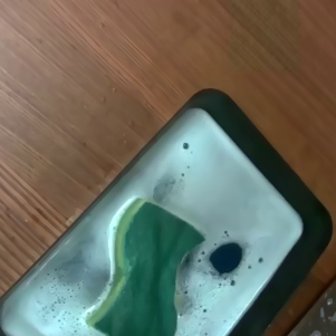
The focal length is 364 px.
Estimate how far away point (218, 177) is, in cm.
34.1
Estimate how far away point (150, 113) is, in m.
0.329
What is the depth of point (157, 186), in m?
0.323
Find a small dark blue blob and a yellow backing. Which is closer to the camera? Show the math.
Small dark blue blob: at (224, 259), depth ≈ 34.0 cm
Yellow backing: at (120, 248), depth ≈ 29.3 cm
Compare the depths: 29.3 < 34.0
Closer to the camera: yellow backing
